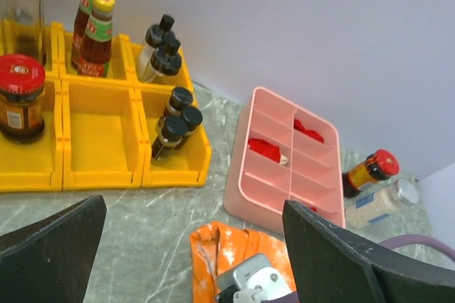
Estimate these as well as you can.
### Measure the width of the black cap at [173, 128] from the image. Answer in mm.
Around 42 mm, I'd say.

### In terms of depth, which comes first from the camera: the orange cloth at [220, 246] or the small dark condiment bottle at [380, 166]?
The nearer one is the orange cloth.

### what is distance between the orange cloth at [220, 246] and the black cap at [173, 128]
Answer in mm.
Just about 206 mm.

